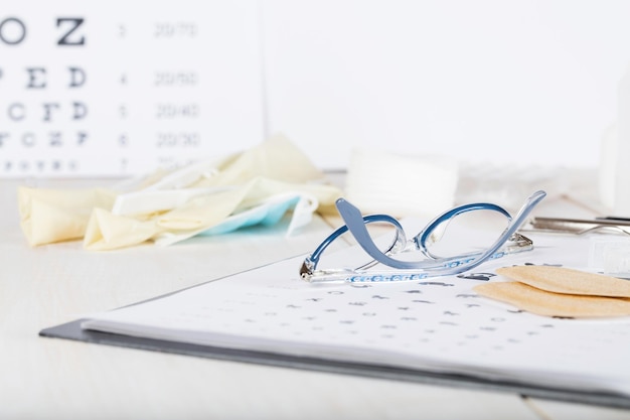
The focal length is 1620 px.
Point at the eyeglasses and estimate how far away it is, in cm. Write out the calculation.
Location: (425, 246)
Edge pixels: (302, 264), (543, 197)
Size in pixels = √((543 - 302)² + (264 - 197)²) = 250 px
Real size ≈ 13.8 cm
Distance from the camera = focal length × real size / size in pixels = 1620 × 13.8 / 250 = 89.4 cm
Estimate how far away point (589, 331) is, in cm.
74.5
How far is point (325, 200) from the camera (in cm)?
117.8
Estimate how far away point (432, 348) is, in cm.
71.2
